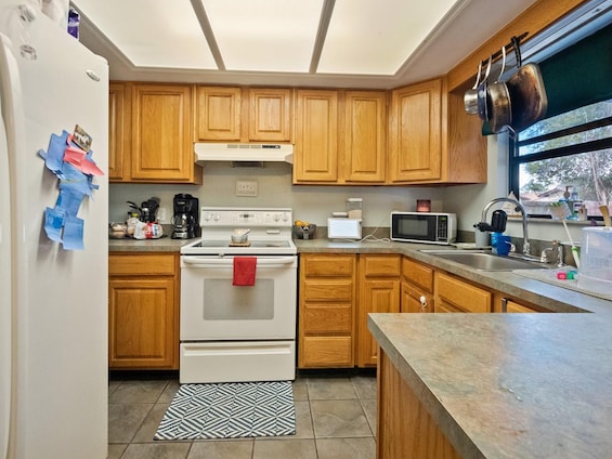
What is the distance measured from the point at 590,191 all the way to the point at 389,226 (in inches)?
55.5

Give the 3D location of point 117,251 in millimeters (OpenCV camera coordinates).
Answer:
(-1262, 145, 2067)

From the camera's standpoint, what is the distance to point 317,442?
1.62 m

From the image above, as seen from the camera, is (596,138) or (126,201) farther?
(126,201)

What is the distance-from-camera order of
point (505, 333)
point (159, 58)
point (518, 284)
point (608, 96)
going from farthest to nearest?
point (159, 58) > point (608, 96) > point (518, 284) > point (505, 333)

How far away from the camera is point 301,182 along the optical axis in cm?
255

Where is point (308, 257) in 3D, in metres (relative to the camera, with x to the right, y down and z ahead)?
(0.01, 0.19, 2.20)

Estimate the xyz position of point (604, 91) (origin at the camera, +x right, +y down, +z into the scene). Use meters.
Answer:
(1.48, -0.69, 1.55)

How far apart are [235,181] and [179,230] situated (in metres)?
0.65

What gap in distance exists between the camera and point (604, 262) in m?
1.07

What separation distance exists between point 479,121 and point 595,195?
918 millimetres

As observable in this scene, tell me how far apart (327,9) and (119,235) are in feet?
6.87

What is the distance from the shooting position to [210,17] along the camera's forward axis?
161cm

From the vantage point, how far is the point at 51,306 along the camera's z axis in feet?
3.15

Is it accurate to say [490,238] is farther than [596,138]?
Yes

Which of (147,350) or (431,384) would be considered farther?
(147,350)

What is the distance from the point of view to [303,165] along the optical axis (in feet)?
8.25

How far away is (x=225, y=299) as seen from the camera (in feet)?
6.88

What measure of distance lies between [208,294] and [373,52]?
1917 mm

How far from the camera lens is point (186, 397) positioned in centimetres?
196

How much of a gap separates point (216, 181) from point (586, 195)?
2.56 m

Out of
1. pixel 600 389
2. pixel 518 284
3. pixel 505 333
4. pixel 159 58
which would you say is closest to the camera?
pixel 600 389

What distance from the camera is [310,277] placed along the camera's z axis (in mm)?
2212
